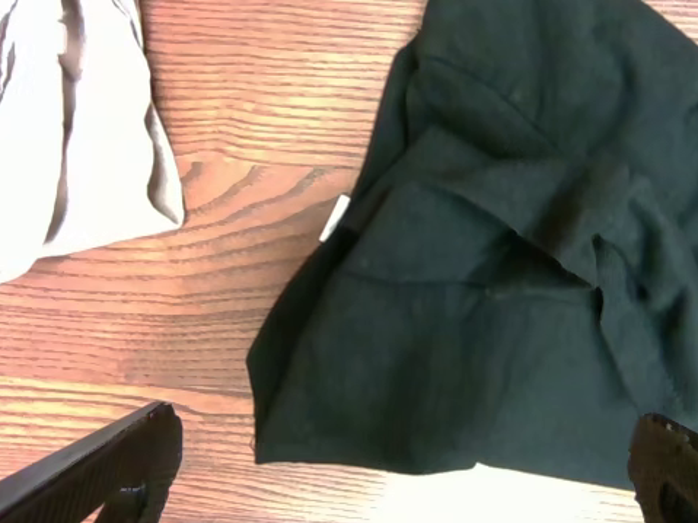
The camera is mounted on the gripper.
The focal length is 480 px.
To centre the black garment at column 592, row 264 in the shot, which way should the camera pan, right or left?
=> right
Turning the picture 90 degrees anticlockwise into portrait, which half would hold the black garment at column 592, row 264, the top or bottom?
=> top
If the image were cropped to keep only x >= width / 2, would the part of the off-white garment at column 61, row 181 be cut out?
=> yes
